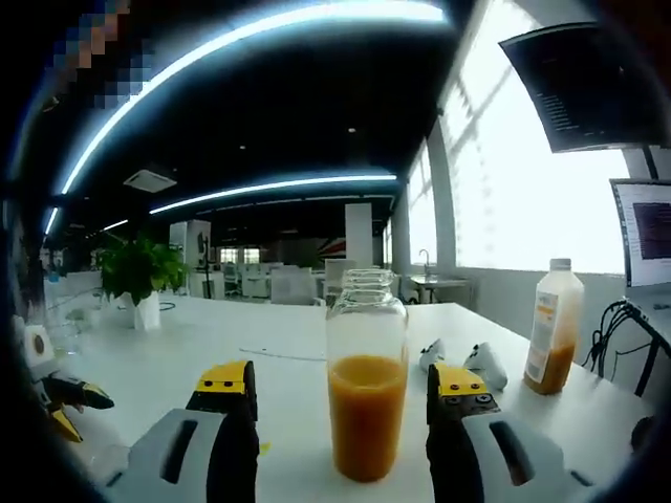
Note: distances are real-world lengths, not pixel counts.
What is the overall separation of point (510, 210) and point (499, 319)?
0.69 m

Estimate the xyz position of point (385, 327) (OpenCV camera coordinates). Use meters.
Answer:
(0.026, 0.046, 0.143)

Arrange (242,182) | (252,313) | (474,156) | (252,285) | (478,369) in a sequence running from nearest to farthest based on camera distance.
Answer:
(478,369)
(252,313)
(474,156)
(242,182)
(252,285)

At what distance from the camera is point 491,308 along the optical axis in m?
1.26

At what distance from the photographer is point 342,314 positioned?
153 millimetres

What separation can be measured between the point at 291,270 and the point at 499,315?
2398mm

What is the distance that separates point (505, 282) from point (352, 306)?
1376mm

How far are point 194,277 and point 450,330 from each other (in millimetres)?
4529

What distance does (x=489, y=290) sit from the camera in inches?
51.51

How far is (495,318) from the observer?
1192 millimetres

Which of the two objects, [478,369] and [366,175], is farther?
[366,175]

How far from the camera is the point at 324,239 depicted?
521.3 cm

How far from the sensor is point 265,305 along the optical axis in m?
1.04

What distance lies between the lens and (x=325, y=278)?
10.089 ft

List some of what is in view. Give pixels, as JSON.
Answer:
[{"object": "uncapped glass bottle", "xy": [367, 377]}]

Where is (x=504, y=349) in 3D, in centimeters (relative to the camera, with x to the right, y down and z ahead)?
(37.8, 21.7, 40.0)

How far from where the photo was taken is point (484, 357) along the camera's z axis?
32.1 centimetres

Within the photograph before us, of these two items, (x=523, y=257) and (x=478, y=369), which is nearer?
(x=478, y=369)
